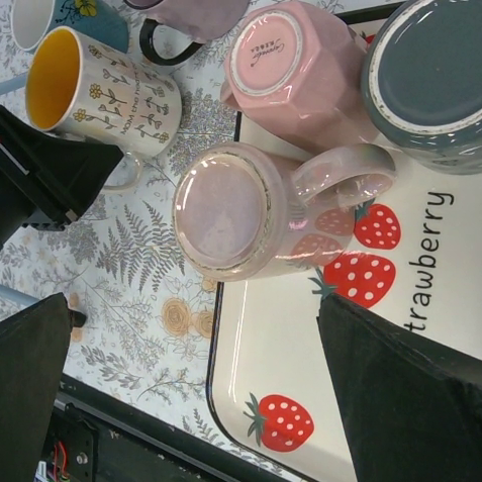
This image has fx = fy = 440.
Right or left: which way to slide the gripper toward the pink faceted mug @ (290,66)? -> Right.
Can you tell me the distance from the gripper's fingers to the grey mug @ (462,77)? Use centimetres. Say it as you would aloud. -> Seventeen centimetres.
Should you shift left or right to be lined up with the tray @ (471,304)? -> Right.
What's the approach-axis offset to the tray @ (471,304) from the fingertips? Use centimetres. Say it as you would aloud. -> Seven centimetres.
